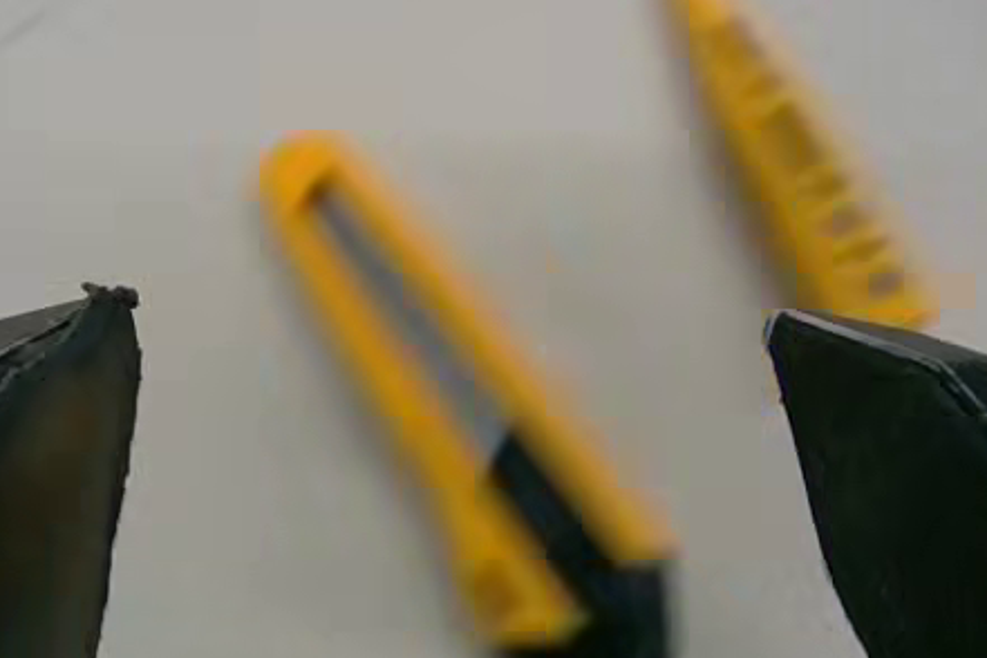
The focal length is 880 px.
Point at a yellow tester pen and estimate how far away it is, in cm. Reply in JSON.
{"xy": [829, 233], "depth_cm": 18.2}
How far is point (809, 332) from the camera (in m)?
0.091
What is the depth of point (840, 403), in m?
0.085
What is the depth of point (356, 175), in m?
0.230
